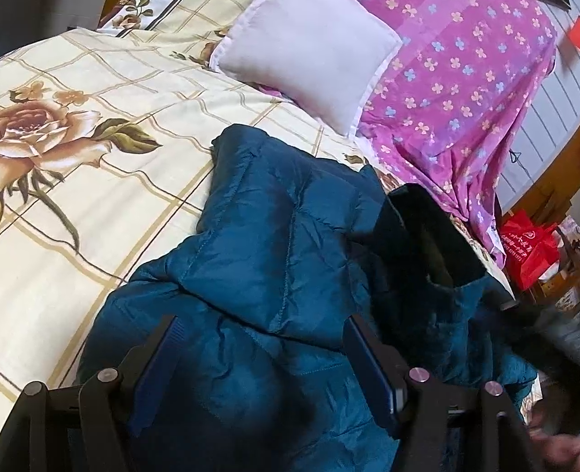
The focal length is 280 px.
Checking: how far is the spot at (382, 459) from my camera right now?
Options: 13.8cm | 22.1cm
13.8cm
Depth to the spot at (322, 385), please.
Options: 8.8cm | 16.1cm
16.1cm
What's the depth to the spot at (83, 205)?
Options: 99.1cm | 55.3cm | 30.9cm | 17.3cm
17.3cm
